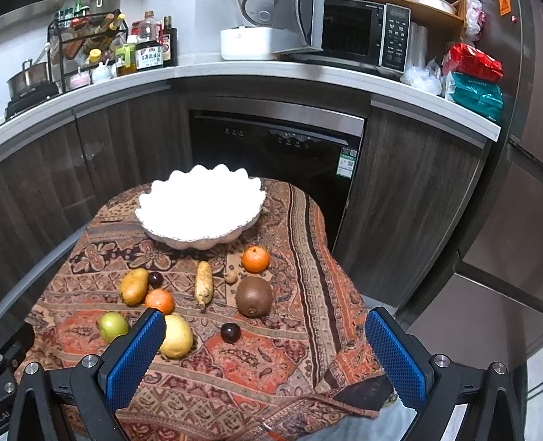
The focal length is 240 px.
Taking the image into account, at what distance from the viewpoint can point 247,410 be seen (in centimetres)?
23.6

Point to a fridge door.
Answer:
(529, 204)

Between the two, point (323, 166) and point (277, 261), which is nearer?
point (277, 261)

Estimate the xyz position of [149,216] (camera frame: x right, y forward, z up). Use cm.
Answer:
(-26.7, 48.6, 1.3)

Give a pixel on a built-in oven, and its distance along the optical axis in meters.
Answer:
(276, 152), 0.717 meters

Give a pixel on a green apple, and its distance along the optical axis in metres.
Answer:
(113, 326), 0.271 metres

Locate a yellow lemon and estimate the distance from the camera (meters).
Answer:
(177, 336), 0.270 meters

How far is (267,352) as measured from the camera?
0.30 meters

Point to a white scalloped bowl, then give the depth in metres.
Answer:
(201, 211), 0.555 metres

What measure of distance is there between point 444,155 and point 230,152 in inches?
25.74

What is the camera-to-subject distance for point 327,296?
389 mm

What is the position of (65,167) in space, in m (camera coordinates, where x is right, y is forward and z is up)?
(-0.548, 0.463, 0.157)

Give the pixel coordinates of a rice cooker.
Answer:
(250, 27)

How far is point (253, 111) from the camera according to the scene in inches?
26.36

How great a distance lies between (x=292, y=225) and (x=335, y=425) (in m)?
0.42

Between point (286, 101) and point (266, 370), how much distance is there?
2.050 feet

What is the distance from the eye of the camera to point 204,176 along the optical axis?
606 mm

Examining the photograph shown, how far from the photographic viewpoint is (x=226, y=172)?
0.61 m

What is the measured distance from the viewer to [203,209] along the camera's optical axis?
0.56m

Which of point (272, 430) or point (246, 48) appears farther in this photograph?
point (246, 48)

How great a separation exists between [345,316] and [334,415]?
0.19m

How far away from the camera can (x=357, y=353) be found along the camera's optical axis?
0.834 ft

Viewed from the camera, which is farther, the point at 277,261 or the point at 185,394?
the point at 277,261
